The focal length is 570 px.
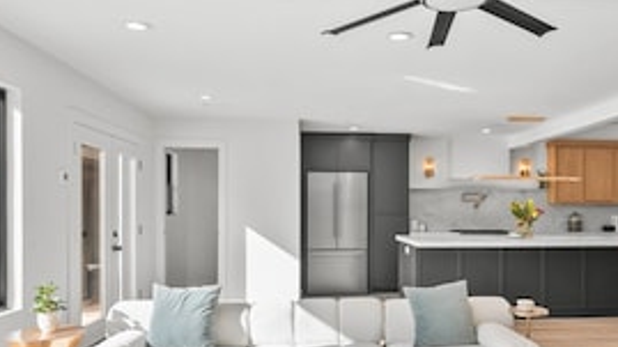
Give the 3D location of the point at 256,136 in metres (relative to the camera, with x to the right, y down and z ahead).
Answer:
(-0.63, -0.45, 7.81)

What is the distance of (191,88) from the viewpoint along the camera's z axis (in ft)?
19.7

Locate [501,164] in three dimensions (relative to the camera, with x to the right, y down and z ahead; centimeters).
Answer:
(312, -13, 879)

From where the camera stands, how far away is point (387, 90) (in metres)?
5.87

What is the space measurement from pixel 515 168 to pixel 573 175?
0.91m

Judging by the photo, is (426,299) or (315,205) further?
(315,205)

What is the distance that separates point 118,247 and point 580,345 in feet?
15.9

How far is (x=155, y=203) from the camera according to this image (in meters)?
7.78

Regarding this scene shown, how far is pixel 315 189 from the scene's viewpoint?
8.49 meters

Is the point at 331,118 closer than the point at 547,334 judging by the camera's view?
No

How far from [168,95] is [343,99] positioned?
184 centimetres

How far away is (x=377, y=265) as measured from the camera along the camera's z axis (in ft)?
27.7

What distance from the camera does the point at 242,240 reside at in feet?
25.3

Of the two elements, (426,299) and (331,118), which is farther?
(331,118)

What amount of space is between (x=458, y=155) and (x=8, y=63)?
20.7 feet

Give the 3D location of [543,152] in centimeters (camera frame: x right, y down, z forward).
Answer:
(380, -32, 878)

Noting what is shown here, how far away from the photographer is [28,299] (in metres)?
4.27

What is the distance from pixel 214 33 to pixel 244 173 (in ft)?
12.2

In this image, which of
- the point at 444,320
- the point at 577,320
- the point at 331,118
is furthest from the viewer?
the point at 331,118

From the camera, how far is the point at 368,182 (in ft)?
28.0

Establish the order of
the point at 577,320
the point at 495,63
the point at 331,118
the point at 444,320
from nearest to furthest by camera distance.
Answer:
the point at 444,320 → the point at 495,63 → the point at 577,320 → the point at 331,118

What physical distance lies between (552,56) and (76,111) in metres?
4.04

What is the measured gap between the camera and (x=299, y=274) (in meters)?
7.66
